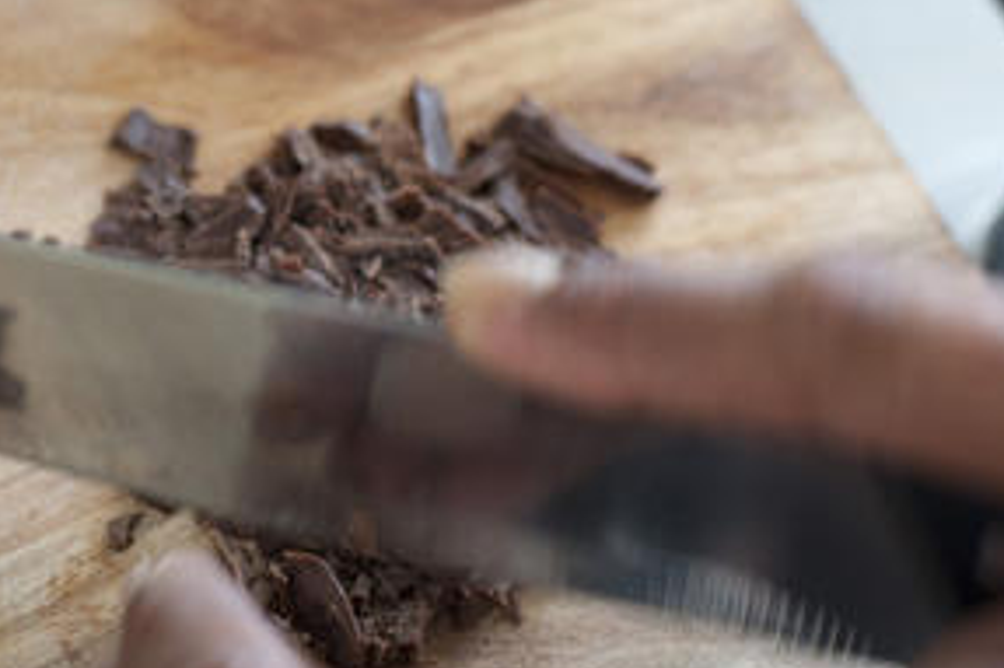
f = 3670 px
Width of the chocolate piece pile seen at [362, 257] please. No need to be exact. Say it as you would aloud.
Answer: seventy-one millimetres
How far are the chef's knife seen at [288, 421] and the chocolate piece pile seen at [362, 257] from each other? No need to be exact. Say it as you would aloud.
Answer: forty-seven millimetres
How far does the chef's knife lie from the point of view of this shot? No need to be exact. Say it as you would aloud.
Answer: four hundred sixty-three millimetres
What's the z-distance of the chocolate piece pile seen at [362, 257] from the camera? No need to be exact. Say it as you would aloud.
Answer: five hundred three millimetres
